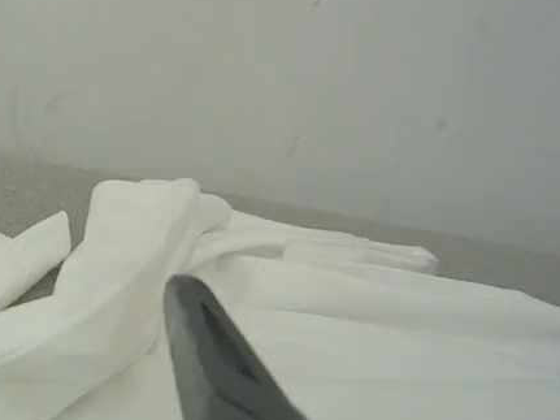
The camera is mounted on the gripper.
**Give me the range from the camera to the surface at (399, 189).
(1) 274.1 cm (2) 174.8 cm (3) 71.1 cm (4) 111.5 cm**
(3)

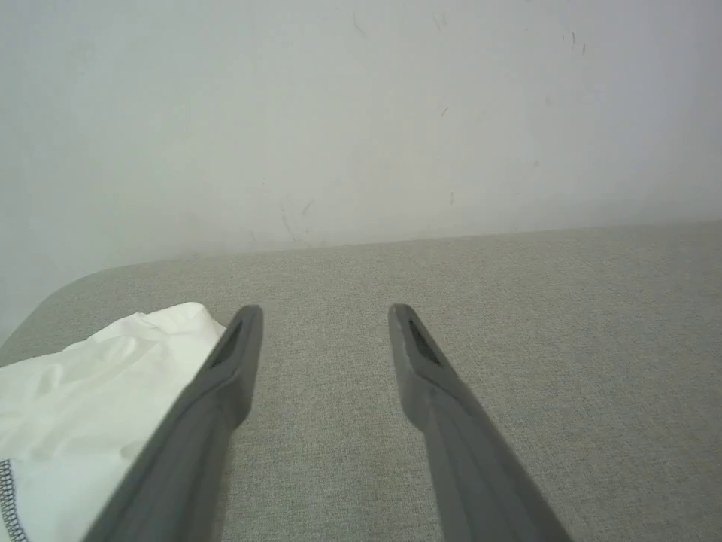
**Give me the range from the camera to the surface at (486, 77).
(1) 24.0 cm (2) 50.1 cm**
(2)

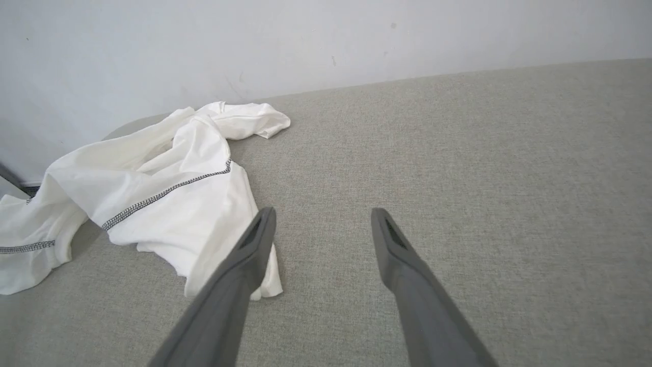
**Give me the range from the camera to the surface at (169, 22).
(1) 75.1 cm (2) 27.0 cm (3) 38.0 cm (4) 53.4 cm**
(4)

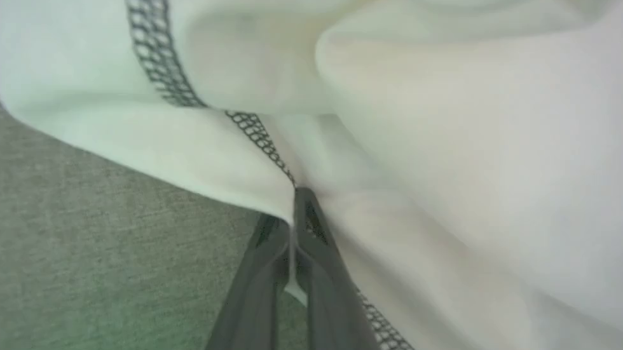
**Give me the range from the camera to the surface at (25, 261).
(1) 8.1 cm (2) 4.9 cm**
(1)

